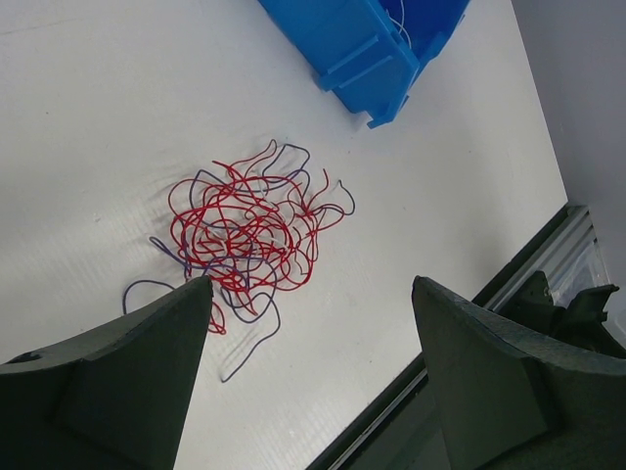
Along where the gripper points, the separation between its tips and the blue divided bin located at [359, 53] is 258 mm.
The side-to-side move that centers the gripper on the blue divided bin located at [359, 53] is 40 mm to the right.
